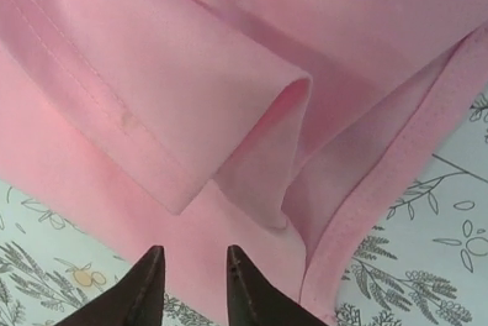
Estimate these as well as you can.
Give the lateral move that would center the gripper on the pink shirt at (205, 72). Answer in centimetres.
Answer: right by 0.3 cm
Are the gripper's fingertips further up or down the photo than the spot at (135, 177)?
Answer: down
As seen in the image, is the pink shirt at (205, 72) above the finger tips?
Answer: yes
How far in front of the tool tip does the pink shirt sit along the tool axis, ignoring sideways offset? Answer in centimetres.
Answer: ~3.5 cm
